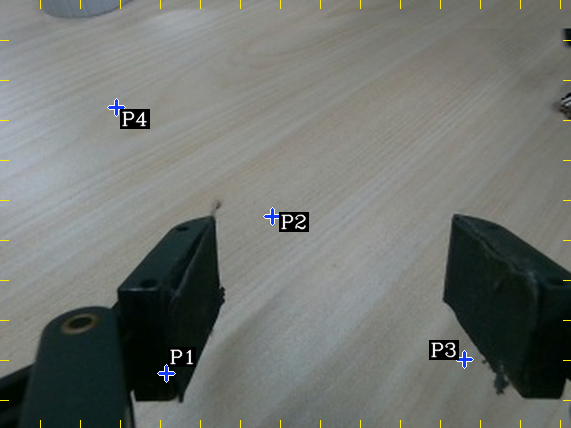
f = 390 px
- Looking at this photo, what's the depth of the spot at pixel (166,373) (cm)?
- 6.7 cm
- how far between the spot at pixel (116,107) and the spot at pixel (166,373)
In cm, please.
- 16.6 cm
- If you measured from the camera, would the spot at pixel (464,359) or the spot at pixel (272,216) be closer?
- the spot at pixel (464,359)
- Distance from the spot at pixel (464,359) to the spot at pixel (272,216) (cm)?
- 8.2 cm
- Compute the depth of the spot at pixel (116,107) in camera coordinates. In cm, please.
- 19.8 cm
